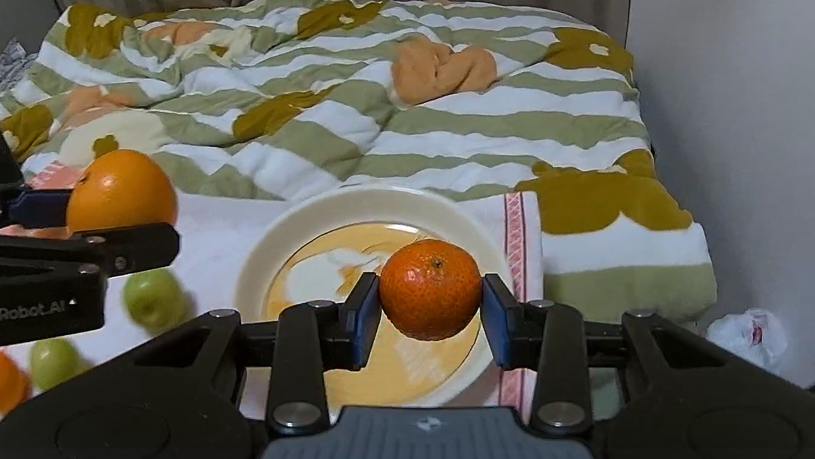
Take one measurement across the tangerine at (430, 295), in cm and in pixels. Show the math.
True span ≈ 3.2 cm
Endpoints: (430, 238), (430, 341)
Apparent span = 341 − 238 = 103 px
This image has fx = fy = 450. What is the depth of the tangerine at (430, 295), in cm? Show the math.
Depth = focal length × true span / apparent span = 450 × 3.2 / 103 = 14.0 cm
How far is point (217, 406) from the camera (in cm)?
5.5
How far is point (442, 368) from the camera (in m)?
0.281
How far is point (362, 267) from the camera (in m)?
0.346
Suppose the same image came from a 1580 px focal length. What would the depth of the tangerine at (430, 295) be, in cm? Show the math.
Depth = focal length × true span / apparent span = 1580 × 3.2 / 103 = 49.1 cm
